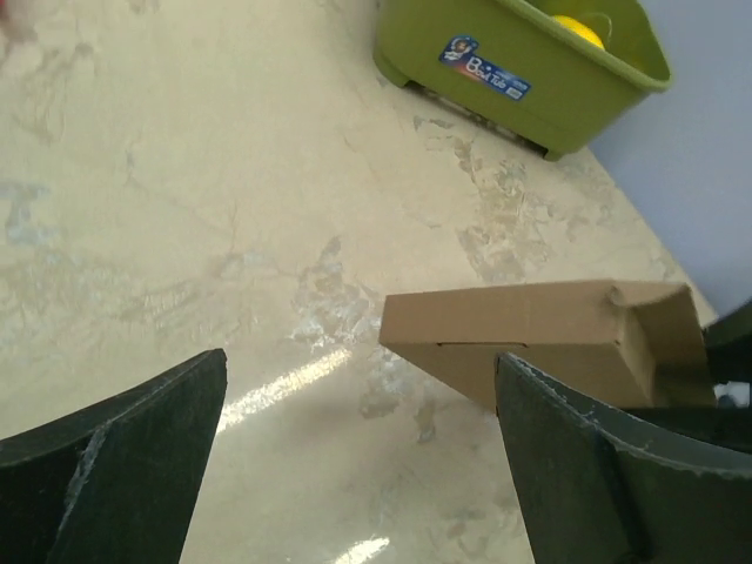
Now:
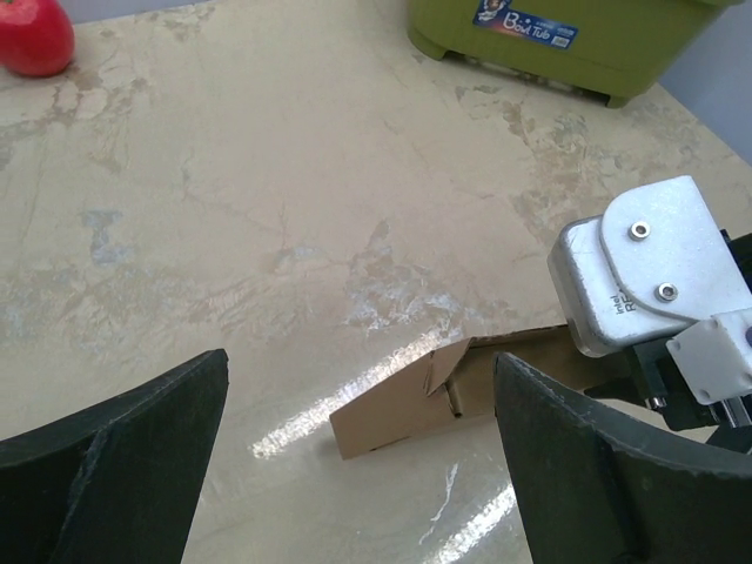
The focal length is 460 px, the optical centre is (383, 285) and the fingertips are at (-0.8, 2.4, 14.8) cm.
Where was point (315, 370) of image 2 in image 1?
[255, 384]
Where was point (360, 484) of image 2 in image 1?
[295, 507]
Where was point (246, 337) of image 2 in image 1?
[183, 343]
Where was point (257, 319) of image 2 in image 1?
[198, 324]
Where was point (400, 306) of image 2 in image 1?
[346, 325]
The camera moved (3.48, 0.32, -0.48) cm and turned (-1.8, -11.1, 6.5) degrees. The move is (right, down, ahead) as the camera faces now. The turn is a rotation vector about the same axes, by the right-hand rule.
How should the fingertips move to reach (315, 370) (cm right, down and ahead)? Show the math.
In image 1: (255, 384)
Lens distortion: small
With the camera's turn undone = (255, 384) rotated by (1.8, 11.1, -6.5) degrees = (358, 374)
Disparity in x = 358 - 315 = 43 px
Pixels from centre = 358 - 383 = -25 px
Depth = (focal length * move right - pixels from centre * move ahead) / disparity = (460 * 3.48 - (-25) * (-0.48)) / 43 = (1600.8 - 12) / 43 = 1588.8 / 43 = 36.9 cm
Right of the camera = (x - centre x) * depth / focal length = (315 - 383) * 36.9 / 460 = -5.5 cm
Down from the camera = (y - centre y) * depth / focal length = (370 - 285) * 36.9 / 460 = 6.8 cm
From the fingertips = (right, down, depth) - fingertips = (-5.5, 6.8, 36.9) - (-0.8, 2.4, 14.8) = (-4.7, 4.4, 22.1) cm
If I closed now, would that point be between the fingertips? no
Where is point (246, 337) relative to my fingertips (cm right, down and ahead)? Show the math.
In image 1: (183, 343)
Lens distortion: small
With the camera's turn undone = (183, 343) rotated by (1.8, 11.1, -6.5) degrees = (289, 341)
Disparity in x = 289 - 246 = 43 px
Pixels from centre = 289 - 383 = -94 px
Depth = (focal length * move right - pixels from centre * move ahead) / disparity = (460 * 3.48 - (-94) * (-0.48)) / 43 = (1600.8 - 45.12) / 43 = 1555.68 / 43 = 36.2 cm
Right of the camera = (x - centre x) * depth / focal length = (246 - 383) * 36.2 / 460 = -10.8 cm
Down from the camera = (y - centre y) * depth / focal length = (337 - 285) * 36.2 / 460 = 4.1 cm
From the fingertips = (right, down, depth) - fingertips = (-10.8, 4.1, 36.2) - (-0.8, 2.4, 14.8) = (-10.0, 1.7, 21.4) cm
If I closed now, would that point be between the fingertips? no
